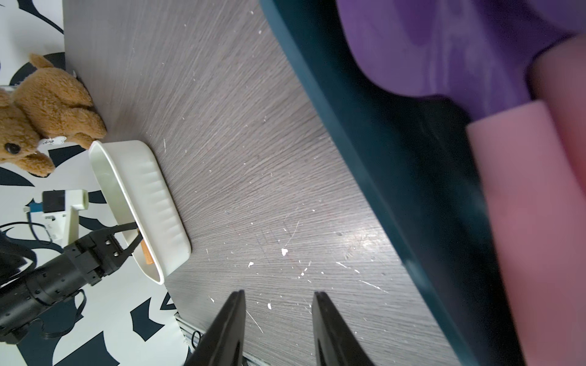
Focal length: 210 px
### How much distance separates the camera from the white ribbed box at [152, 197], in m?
0.324

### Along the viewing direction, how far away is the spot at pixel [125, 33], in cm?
28.0

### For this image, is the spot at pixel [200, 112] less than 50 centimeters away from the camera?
Yes.

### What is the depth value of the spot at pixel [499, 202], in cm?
6.7

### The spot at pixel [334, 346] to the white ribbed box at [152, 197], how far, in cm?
34.5

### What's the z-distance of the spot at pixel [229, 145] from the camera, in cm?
22.2

